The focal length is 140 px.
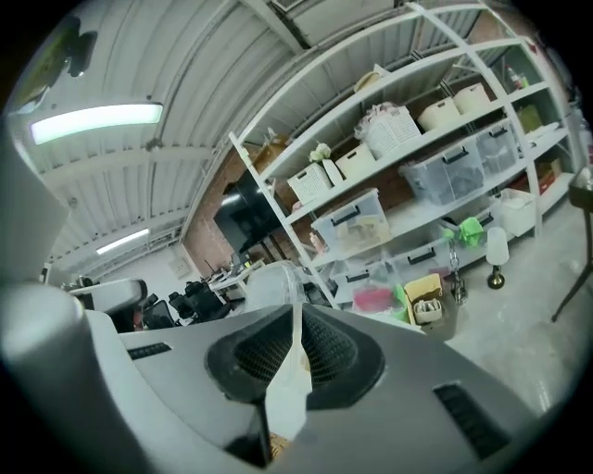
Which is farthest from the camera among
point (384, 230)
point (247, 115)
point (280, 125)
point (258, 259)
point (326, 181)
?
point (258, 259)

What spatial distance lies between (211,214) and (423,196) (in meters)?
3.29

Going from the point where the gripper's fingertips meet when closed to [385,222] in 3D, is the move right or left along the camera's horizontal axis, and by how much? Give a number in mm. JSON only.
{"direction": "right", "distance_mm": 491}

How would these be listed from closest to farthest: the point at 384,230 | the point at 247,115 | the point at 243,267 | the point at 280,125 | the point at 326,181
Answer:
1. the point at 384,230
2. the point at 326,181
3. the point at 280,125
4. the point at 247,115
5. the point at 243,267

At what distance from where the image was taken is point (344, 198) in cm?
145.7

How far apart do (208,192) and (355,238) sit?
9.396 feet

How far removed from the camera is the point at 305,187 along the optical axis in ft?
3.24

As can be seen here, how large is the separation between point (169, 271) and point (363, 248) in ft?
17.55

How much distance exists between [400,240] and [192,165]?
327.5 cm

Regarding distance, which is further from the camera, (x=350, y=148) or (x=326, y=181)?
(x=350, y=148)

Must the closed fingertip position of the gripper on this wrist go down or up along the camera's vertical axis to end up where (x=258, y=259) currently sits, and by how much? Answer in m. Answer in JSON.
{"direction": "down", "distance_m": 0.335}

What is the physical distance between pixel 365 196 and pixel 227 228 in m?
1.77

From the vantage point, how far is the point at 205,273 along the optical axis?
12.786 feet

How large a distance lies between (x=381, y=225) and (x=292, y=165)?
0.90 metres

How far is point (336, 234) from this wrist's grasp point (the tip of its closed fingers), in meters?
0.76

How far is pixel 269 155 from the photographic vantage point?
3.321 feet

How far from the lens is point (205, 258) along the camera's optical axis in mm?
3505

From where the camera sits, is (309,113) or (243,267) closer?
(309,113)

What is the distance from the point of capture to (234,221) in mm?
1701

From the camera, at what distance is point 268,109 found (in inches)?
33.55

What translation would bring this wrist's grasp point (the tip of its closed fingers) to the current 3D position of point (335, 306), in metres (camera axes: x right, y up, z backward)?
(0.367, -0.600, -1.106)

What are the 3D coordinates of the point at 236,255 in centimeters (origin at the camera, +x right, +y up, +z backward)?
(-98.9, -29.4, -218.4)

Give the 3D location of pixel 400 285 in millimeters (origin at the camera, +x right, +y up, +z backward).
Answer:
(740, -348, -846)

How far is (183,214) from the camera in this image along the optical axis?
307.7 centimetres

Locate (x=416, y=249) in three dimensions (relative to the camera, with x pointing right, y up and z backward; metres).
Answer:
(0.700, -0.073, -0.681)

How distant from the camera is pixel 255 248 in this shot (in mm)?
2303
